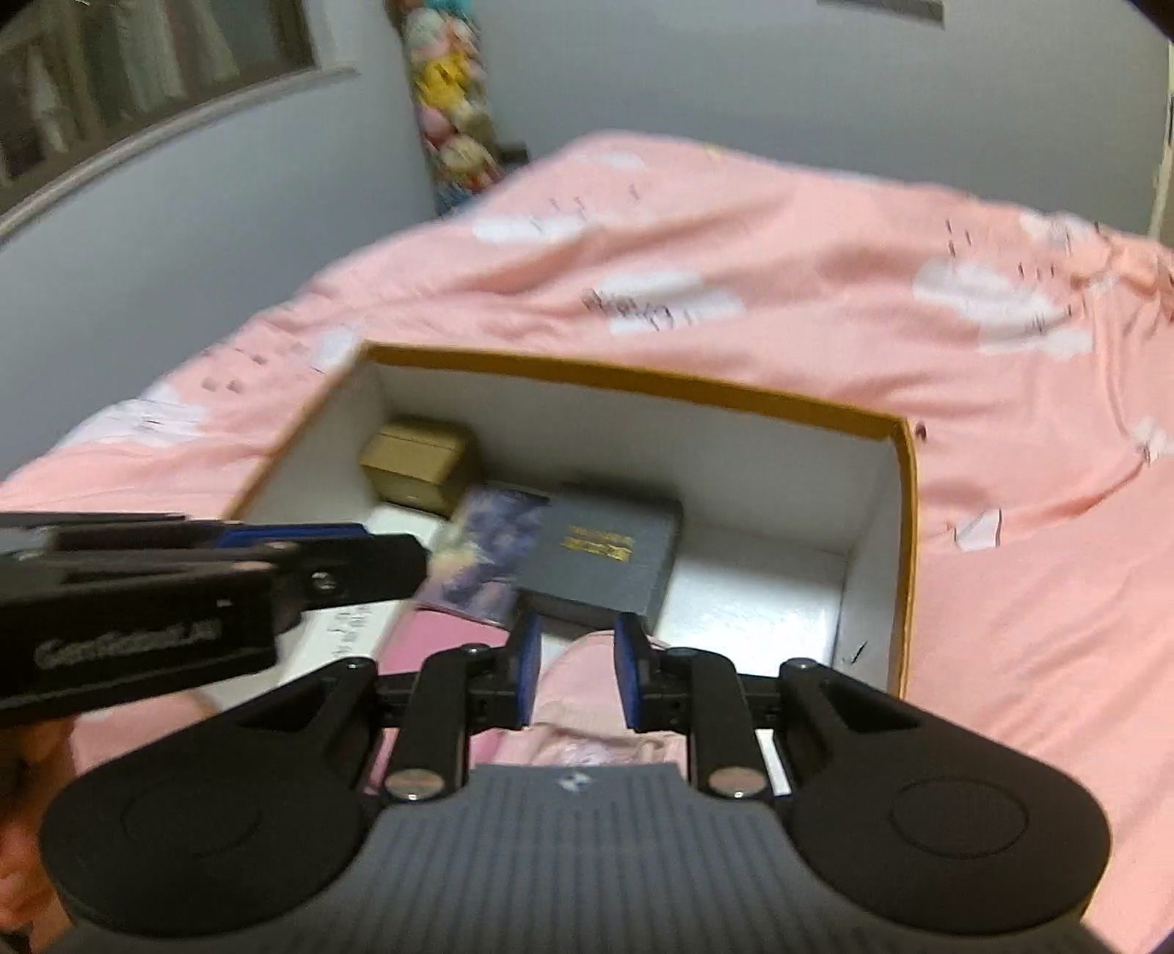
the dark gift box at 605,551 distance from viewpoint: 29.1 cm.
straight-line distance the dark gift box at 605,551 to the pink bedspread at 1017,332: 49.5 cm.
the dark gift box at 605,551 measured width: 7.3 cm.
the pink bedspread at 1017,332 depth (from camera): 41.3 cm.
